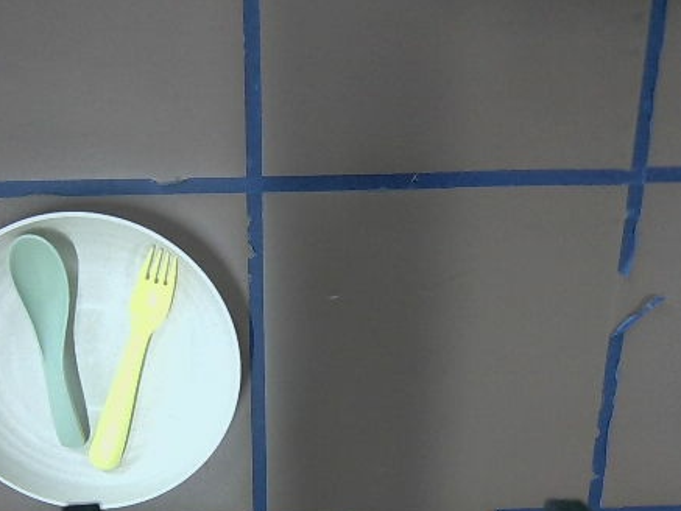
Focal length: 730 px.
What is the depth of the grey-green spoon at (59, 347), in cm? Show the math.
Physical size ≈ 14.3 cm
Endpoints: (27, 233), (86, 442)
Size in pixels = √((86 − 27)² + (442 − 233)²) = 217 px
Distance = focal length × physical size / size in pixels = 730 × 14.3 / 217 = 48.1 cm
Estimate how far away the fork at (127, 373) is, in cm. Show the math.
Physical size ≈ 15.4 cm
Endpoints: (98, 466), (166, 251)
Size in pixels = √((166 − 98)² + (466 − 251)²) = 225 px
Distance = focal length × physical size / size in pixels = 730 × 15.4 / 225 = 50.0 cm
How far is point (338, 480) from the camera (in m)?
0.513
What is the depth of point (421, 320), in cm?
47.9
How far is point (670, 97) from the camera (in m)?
0.440
